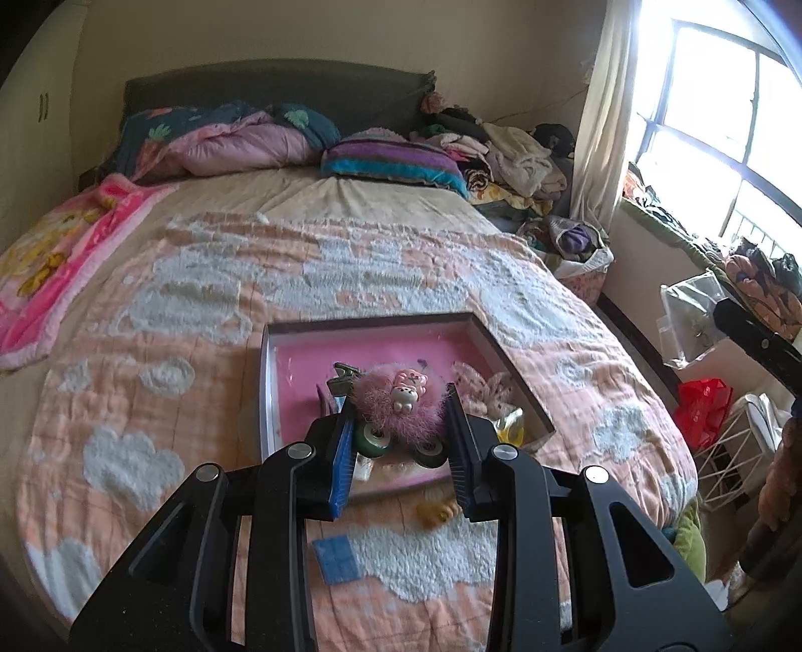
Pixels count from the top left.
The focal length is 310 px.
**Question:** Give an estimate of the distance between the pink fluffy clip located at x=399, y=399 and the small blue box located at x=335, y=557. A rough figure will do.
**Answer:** It comes to 0.19 m.

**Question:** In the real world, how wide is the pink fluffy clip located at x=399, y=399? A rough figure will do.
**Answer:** I'd put it at 0.03 m.

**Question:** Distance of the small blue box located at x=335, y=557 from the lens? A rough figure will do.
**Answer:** 0.19 m or so.

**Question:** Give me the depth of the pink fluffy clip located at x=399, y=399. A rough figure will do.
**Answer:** Looks like 0.10 m.

